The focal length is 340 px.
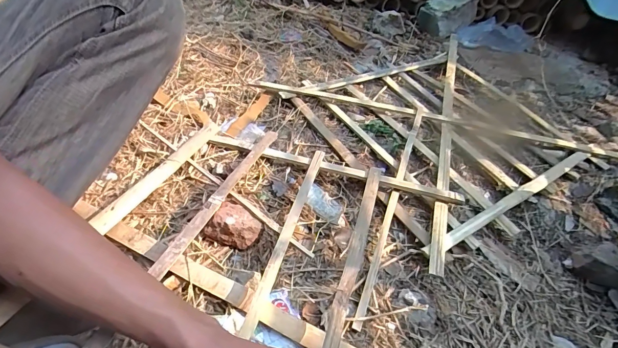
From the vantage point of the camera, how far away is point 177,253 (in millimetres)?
420

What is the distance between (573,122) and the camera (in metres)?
0.87

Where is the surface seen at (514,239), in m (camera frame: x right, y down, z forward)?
(0.358, 0.115, 0.585)

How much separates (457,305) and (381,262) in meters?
0.12

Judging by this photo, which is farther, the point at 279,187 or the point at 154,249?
the point at 279,187

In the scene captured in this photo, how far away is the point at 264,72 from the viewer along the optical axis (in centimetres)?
84.8

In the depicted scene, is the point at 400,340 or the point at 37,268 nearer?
the point at 37,268

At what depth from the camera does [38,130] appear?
1.098 ft

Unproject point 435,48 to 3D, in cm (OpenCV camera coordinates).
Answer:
(38.5, -38.0, 101.8)

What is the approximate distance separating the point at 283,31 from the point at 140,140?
0.61 metres

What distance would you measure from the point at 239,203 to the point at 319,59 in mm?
587

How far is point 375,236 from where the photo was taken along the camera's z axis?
1.804 ft

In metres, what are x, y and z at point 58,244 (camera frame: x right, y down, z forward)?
(-0.213, 0.060, 0.285)

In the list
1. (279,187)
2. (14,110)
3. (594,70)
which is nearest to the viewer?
(14,110)

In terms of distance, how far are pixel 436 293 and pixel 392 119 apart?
0.39m

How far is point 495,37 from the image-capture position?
105.7cm

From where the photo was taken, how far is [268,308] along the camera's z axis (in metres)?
0.43

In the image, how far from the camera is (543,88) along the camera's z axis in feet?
3.07

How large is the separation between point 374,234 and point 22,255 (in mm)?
443

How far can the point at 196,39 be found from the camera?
0.87m

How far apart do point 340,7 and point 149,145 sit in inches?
33.78

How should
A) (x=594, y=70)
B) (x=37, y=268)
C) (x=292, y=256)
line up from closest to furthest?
1. (x=37, y=268)
2. (x=292, y=256)
3. (x=594, y=70)

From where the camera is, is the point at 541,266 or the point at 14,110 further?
the point at 541,266
